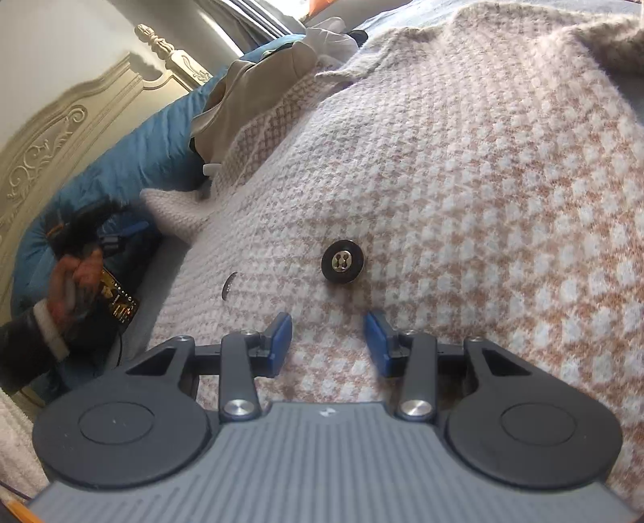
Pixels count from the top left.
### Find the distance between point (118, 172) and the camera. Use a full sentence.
From where the picture was taken, point (118, 172) is about 64 cm away.

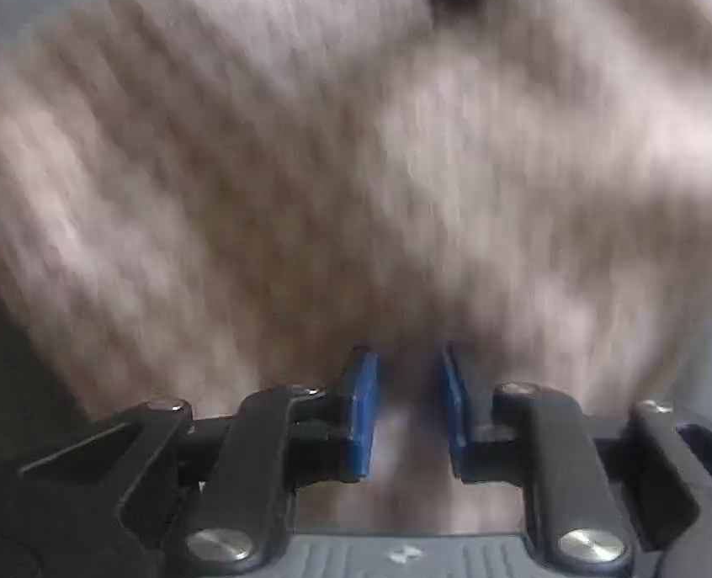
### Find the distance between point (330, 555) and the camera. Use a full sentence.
From where the picture was taken, point (330, 555) is about 6 cm away.

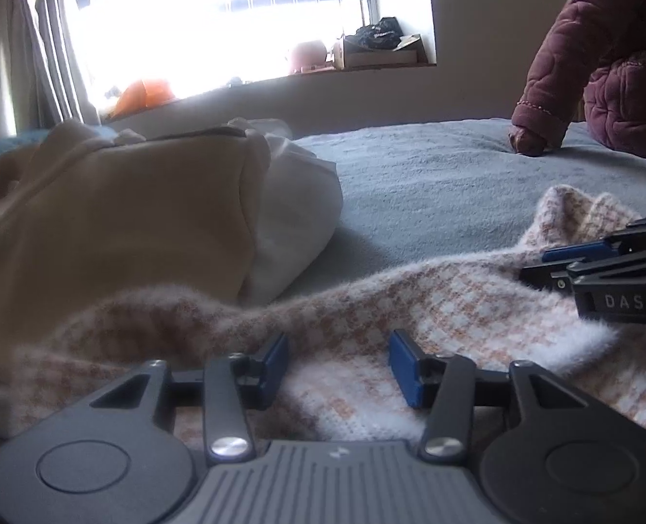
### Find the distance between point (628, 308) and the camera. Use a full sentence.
From where the picture was taken, point (628, 308) is about 12 cm away.

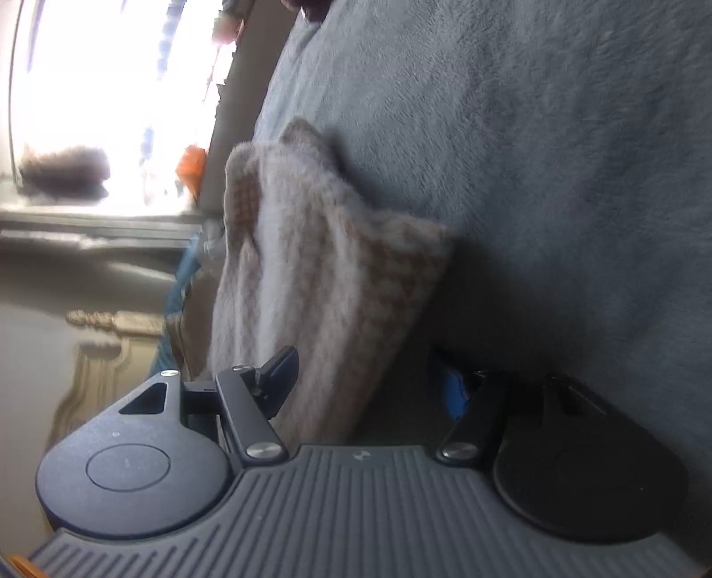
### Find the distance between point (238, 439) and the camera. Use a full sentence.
From where the picture was taken, point (238, 439) is about 6 cm away.

